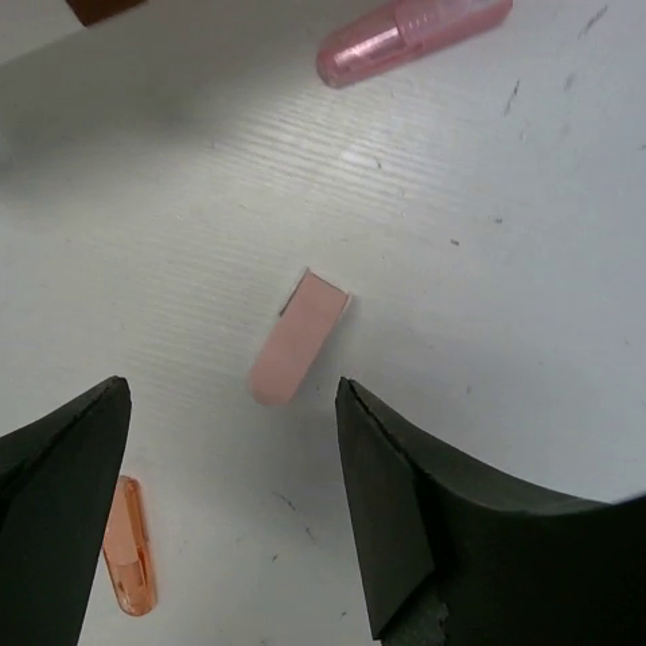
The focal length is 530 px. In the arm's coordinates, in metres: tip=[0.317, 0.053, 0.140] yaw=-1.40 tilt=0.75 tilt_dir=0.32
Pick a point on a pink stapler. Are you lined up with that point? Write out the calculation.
Pink stapler: pixel (296, 339)
Going straight down, the gripper lands at: (267, 341)
Gap right in the picture ≈ 0.012 m
Gap up in the picture ≈ 0.001 m
Picture right, in the arm's axes = (cos(yaw), sin(yaw)) = (cos(-1.40), sin(-1.40)) = (0.170, -0.985)
Picture up, in the arm's axes = (-sin(yaw), cos(yaw)) = (0.985, 0.170)
Move = gap right × picture right + gap up × picture up = 0.012 × (0.170, -0.985) + 0.001 × (0.985, 0.170) = (0.003, -0.012) m
Target = tip + move = (0.317, 0.053) + (0.003, -0.012) = (0.320, 0.041) m
Distance to move = √(0.003² + (-0.012)²) = 0.012 m
Lined up (within 0.02 m)? 0.012 < 0.02, so yes
